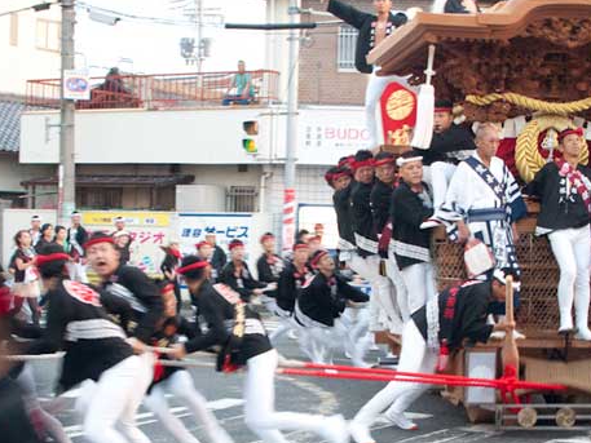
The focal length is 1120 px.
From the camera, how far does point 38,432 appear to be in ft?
11.2

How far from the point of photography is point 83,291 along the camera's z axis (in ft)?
23.8

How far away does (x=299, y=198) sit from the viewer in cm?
2930

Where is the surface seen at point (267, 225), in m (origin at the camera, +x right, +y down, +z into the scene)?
(-0.70, 0.10, 27.49)

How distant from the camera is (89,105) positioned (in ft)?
106

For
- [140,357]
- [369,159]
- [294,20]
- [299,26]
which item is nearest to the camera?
[140,357]

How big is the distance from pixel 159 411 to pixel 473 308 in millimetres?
2781

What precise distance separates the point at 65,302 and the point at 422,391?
5.10 m

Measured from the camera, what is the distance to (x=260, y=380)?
8007mm

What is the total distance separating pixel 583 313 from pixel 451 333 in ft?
4.42

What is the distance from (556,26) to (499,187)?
154 cm

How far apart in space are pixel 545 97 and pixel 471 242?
1914 mm

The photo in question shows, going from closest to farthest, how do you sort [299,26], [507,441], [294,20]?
[507,441], [299,26], [294,20]

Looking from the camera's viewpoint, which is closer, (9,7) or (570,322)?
(570,322)

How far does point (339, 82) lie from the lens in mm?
30293

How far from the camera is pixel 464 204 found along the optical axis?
9.86 meters

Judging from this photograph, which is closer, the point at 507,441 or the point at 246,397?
the point at 246,397

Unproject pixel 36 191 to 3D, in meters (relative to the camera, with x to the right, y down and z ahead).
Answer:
(-7.56, -0.87, 32.79)

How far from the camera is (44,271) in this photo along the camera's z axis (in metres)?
7.64

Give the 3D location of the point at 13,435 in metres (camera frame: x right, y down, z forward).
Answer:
(-0.83, 0.63, 3.30)

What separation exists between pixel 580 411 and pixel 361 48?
18.1 ft

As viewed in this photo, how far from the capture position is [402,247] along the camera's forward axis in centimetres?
1074
